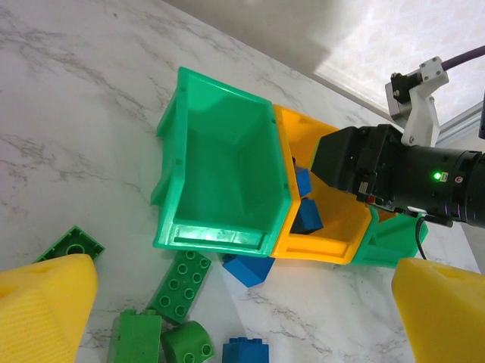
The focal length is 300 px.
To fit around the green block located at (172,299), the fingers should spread 3.1 cm.
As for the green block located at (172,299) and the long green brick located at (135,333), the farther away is the green block.
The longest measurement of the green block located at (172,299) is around 6.3 cm.
